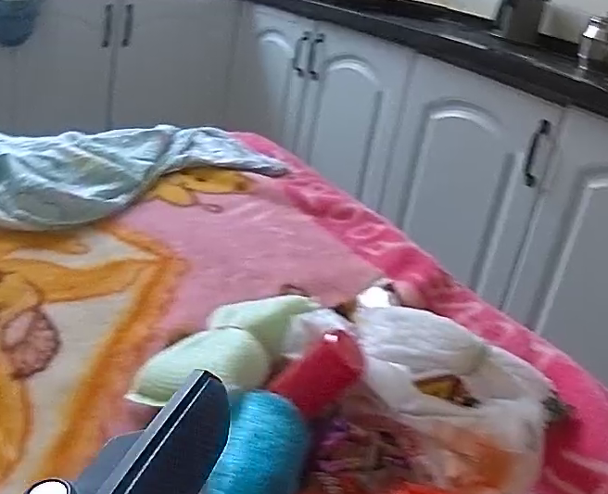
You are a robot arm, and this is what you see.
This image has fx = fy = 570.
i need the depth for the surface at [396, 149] 1284mm
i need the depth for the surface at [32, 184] 535mm
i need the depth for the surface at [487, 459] 265mm
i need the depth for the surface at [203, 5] 1704mm
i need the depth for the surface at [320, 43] 1469mm
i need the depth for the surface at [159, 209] 602mm
